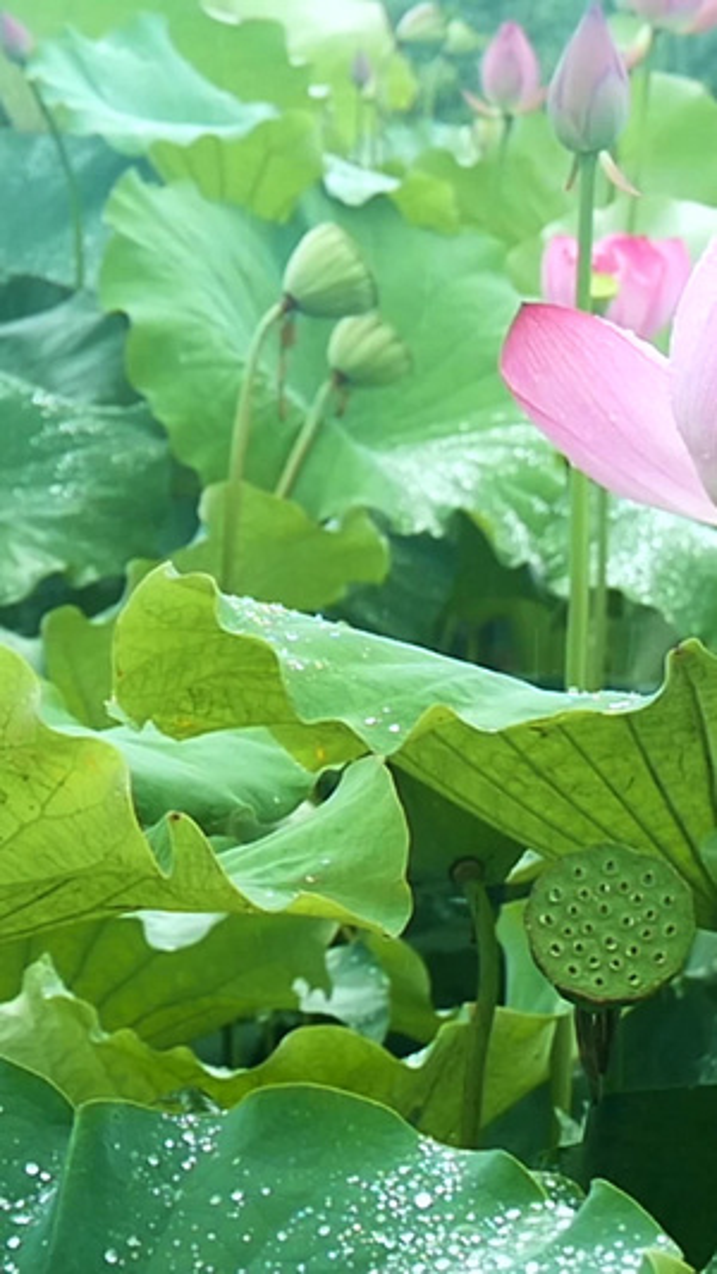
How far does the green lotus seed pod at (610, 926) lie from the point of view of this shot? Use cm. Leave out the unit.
191.9
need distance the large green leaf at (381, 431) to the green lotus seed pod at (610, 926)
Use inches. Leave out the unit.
54.7
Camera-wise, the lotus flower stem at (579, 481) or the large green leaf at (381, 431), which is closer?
lotus flower stem
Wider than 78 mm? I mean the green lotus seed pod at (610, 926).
Yep.
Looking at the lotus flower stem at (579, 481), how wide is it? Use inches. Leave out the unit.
0.5
